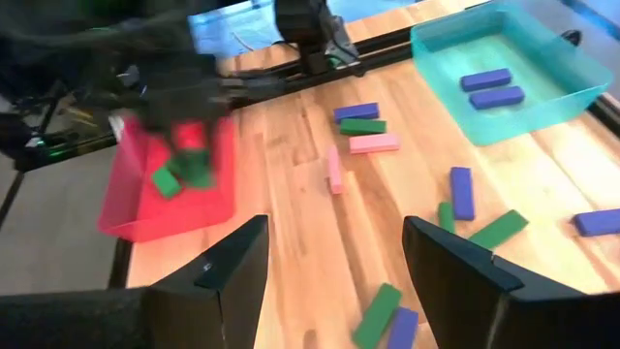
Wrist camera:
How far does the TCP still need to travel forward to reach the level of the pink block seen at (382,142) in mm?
385

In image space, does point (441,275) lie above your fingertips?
no

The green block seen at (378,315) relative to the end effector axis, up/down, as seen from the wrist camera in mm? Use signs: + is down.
+215

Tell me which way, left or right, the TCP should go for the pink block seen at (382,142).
right

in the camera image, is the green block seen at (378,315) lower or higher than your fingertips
lower

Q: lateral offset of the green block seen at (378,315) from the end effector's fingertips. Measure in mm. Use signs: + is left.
-58

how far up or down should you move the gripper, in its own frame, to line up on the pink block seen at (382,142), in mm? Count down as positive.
+69

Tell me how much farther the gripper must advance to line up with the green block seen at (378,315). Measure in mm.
178

